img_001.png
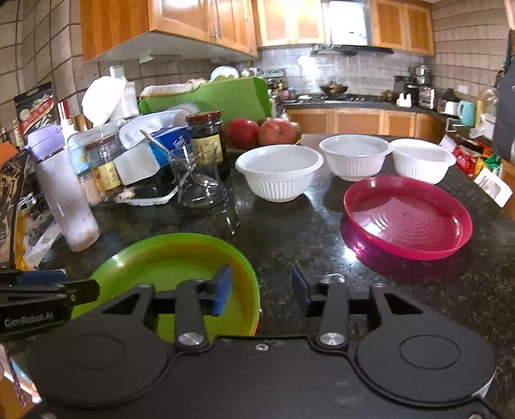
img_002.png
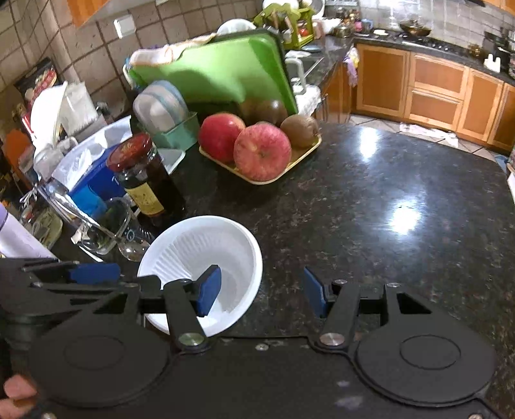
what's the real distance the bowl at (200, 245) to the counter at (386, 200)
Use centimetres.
Approx. 24 cm

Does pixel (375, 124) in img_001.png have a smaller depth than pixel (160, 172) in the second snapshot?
No

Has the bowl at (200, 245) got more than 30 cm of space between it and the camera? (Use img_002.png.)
No

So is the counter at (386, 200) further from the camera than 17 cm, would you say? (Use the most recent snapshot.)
Yes

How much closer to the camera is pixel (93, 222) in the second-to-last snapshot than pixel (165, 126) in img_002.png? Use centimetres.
10 cm

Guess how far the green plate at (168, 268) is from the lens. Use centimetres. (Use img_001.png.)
Approx. 24 cm

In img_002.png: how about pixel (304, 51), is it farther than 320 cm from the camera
No

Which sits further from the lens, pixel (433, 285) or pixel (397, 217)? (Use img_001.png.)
Pixel (397, 217)

